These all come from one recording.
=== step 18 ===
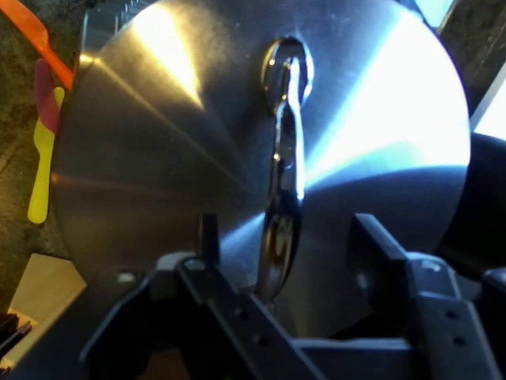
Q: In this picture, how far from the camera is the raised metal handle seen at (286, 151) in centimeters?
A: It's about 16.4 cm away.
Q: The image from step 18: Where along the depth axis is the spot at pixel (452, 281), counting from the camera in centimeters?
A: 12.4 cm or so.
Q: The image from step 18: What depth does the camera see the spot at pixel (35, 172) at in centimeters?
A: Maybe 51.0 cm.
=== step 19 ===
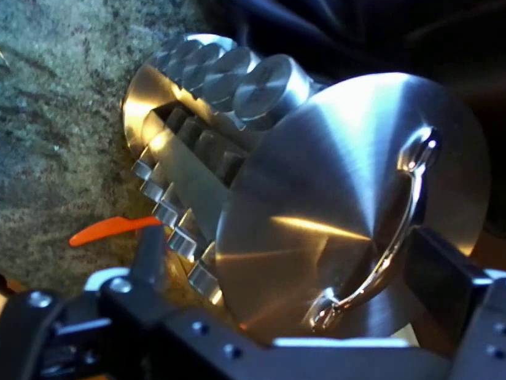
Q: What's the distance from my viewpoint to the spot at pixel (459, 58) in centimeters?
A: Close to 39.9 cm.
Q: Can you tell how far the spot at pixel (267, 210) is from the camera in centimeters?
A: The camera is 24.0 cm from the spot at pixel (267, 210).
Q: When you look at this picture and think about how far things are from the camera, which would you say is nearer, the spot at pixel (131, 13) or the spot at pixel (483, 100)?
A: The spot at pixel (483, 100) is nearer the lens.
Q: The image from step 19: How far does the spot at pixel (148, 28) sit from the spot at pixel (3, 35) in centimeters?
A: Best guess: 15.3 cm.
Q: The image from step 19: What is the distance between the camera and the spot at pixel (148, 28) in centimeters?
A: It's 50.0 cm away.
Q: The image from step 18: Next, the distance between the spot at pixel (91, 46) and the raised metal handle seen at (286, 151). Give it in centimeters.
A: Roughly 8.4 cm in a straight line.
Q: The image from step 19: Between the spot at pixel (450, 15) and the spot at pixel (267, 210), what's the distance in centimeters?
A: Approximately 25.7 cm.
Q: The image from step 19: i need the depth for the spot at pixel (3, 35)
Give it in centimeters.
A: 44.4 cm or so.
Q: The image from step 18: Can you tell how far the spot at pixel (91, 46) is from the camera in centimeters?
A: I'd say 16.7 cm.
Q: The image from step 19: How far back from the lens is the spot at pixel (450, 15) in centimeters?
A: Somewhere near 38.5 cm.
